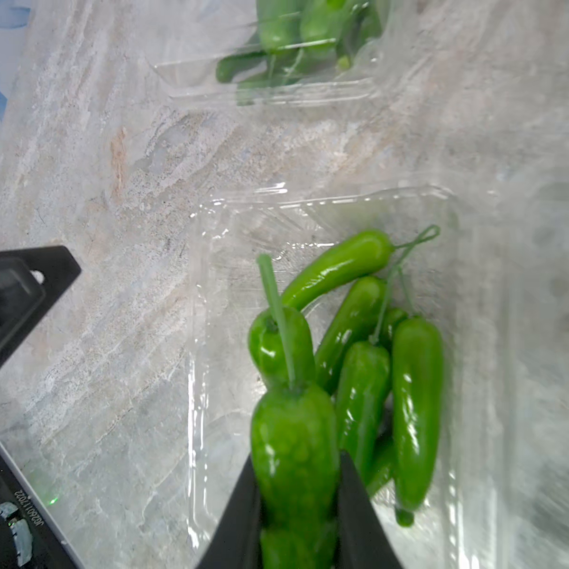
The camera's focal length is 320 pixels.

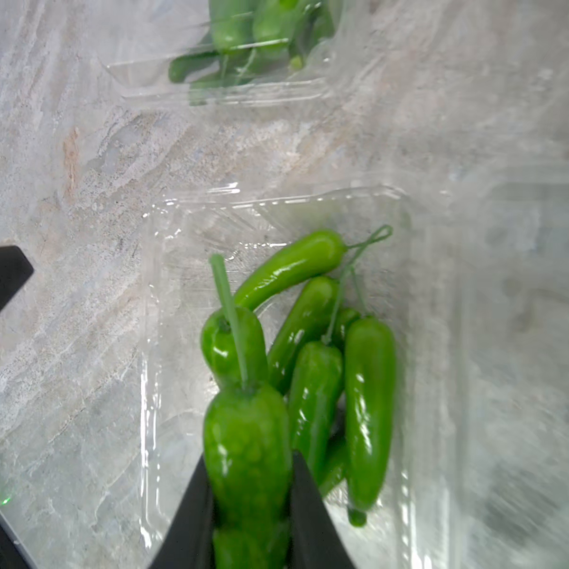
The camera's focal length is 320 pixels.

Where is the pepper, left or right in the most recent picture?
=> Right.
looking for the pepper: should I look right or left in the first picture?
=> Right.
